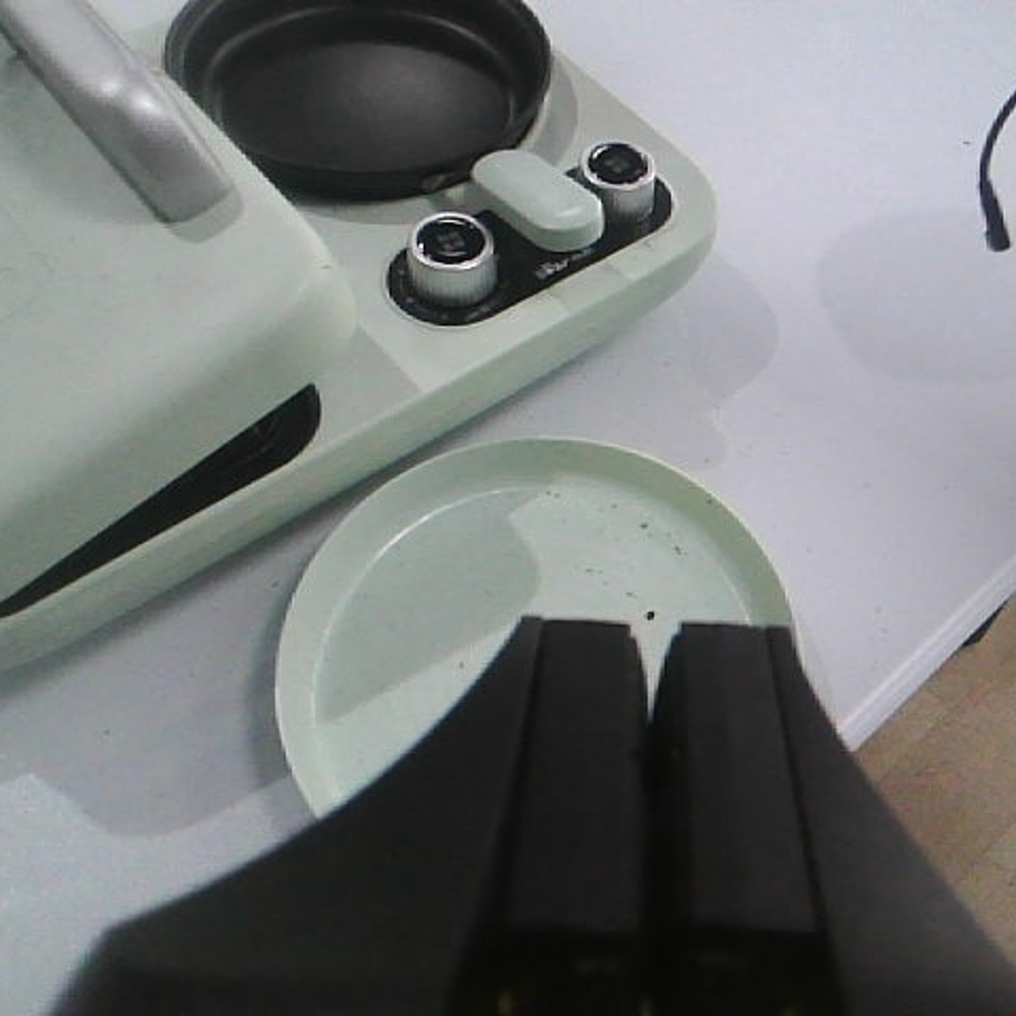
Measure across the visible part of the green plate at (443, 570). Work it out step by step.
Physical size ≈ 17.8 cm
Opposite edges: (277, 669), (734, 516)
Size in the image = √((734 − 277)² + (669 − 516)²) = 482 px
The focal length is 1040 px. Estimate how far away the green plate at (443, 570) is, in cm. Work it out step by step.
Depth = focal length × physical size / size in the image = 1040 × 17.8 / 482 = 38.4 cm
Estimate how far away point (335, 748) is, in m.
0.356
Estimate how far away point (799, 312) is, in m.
0.514
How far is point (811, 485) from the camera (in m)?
0.453
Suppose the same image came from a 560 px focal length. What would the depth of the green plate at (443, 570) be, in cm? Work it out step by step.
Depth = focal length × physical size / size in the image = 560 × 17.8 / 482 = 20.7 cm
